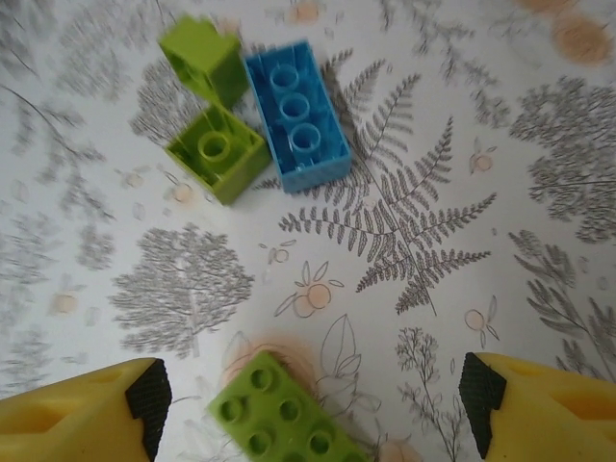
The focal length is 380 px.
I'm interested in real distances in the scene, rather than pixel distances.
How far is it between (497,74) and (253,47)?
0.128 meters

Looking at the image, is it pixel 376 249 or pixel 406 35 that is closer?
pixel 376 249

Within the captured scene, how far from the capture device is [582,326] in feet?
0.511

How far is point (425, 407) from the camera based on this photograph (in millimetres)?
150

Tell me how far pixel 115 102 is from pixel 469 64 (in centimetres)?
18.6

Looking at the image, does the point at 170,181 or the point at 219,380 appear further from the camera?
the point at 170,181

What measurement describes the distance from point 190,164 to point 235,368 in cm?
9.2

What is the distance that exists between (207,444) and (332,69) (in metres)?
0.184

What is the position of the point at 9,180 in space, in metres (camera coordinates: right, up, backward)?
(-0.152, 0.025, -0.187)

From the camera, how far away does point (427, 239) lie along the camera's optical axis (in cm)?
16.9

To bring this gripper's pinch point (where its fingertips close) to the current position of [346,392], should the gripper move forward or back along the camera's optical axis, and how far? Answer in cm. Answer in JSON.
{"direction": "forward", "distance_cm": 6.0}

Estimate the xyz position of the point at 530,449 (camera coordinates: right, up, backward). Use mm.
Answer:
(40, -39, -67)

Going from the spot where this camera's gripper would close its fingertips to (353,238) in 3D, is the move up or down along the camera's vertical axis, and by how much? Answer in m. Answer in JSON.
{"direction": "up", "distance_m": 0.032}

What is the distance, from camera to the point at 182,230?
0.176 m

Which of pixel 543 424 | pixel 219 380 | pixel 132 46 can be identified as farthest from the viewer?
pixel 132 46

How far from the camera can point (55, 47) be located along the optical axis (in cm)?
20.8

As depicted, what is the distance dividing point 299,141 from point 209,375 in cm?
10.8

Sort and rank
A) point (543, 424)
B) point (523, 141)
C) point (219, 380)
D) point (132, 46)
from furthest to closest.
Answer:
point (132, 46) > point (523, 141) > point (219, 380) > point (543, 424)

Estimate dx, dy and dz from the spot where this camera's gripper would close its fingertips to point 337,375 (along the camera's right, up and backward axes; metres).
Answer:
(0.010, -0.024, -0.062)

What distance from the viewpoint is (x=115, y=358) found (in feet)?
0.529

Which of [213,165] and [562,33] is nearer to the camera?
[213,165]

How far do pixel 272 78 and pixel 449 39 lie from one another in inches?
3.93

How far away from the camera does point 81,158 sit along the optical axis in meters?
0.188

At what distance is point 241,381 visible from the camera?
0.147 meters

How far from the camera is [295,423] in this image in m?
0.141

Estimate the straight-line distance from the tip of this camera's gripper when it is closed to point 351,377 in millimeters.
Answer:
68

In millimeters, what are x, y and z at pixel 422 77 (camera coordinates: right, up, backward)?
(57, 79, -192)
